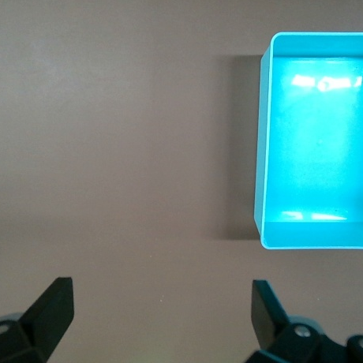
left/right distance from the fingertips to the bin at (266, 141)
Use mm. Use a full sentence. The left/right displacement of the bin at (266, 141) relative to the tool tip is 134 mm right.
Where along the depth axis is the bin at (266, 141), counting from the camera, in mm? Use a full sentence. The camera depth at the bin at (266, 141) is 456 mm.
